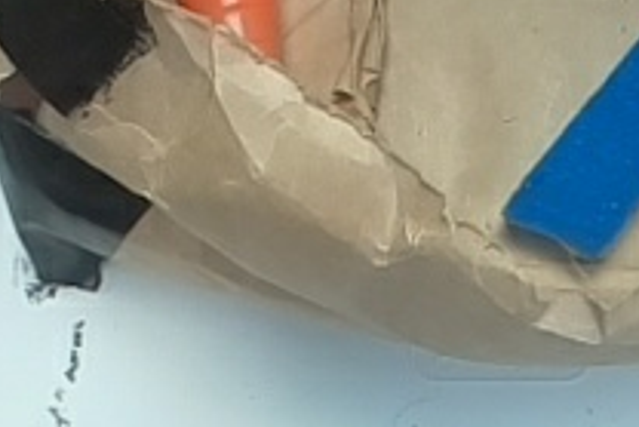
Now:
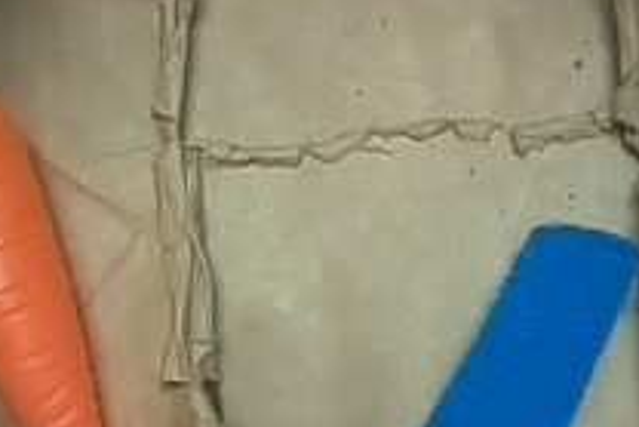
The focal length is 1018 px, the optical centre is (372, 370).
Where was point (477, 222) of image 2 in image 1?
[603, 31]
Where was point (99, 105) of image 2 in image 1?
out of view
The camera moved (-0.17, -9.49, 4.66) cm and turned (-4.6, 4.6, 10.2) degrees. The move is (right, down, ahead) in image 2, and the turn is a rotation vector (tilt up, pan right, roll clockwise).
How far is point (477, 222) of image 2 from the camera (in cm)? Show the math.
Same point in image 1: (603, 31)
Lens distortion: small
Corrected for the turn = (603, 31) rotated by (4.6, -4.6, -10.2) degrees = (453, -87)
Parallax in y = -87 − 222 = -309 px
Pixels from centre = -87 − 370 = -457 px
Depth = (focal length × move down − pixels from centre × move ahead) ÷ parallax = (1018 × (-9.49) − (-457) × 4.66) ÷ (-309) = (-9660.82 − (-2129.62)) ÷ (-309) = -7531.2 ÷ (-309) = 24.4 cm
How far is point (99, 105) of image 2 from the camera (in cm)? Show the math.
Same point in image 1: out of view, so can't triangulate
Depth by eye ≈ 23.0 cm
